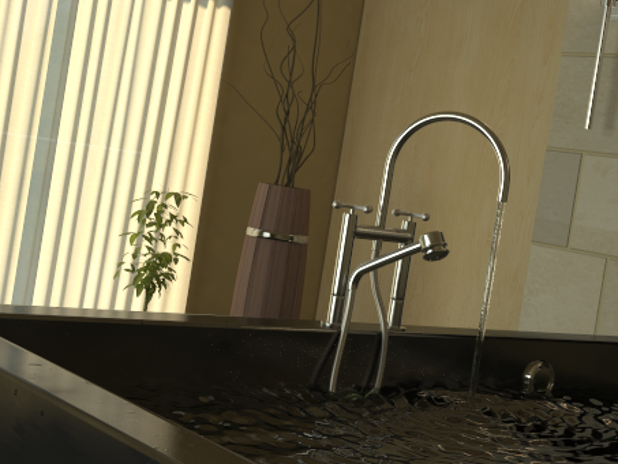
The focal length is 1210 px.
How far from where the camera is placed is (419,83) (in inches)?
192

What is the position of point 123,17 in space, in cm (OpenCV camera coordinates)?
(-69, -80, 444)

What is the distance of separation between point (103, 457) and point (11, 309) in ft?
2.45

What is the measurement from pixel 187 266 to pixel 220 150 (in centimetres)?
48

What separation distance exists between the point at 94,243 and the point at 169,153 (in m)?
0.46

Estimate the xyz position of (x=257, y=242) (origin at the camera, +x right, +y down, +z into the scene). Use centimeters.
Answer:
(-18, 3, 411)

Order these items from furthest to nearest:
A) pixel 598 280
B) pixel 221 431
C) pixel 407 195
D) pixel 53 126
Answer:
1. pixel 407 195
2. pixel 53 126
3. pixel 598 280
4. pixel 221 431

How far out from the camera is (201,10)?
4626mm

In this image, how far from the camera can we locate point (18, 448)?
1.45 metres

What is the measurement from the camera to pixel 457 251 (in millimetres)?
4645

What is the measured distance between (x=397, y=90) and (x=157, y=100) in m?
1.02

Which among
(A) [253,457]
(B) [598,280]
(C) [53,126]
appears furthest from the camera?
(C) [53,126]

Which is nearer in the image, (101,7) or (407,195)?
(101,7)

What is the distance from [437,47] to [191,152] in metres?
1.07

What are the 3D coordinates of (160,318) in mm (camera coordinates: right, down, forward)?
(-263, 153, 2144)

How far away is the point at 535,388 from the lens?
276cm

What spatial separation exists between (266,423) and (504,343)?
2.88 feet

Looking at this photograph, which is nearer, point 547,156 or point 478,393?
point 478,393

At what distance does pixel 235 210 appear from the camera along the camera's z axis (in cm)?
492

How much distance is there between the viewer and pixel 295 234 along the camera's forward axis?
4.11m

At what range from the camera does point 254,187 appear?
16.3ft

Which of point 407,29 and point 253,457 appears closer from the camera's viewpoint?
point 253,457

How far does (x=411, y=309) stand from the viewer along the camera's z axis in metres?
4.81
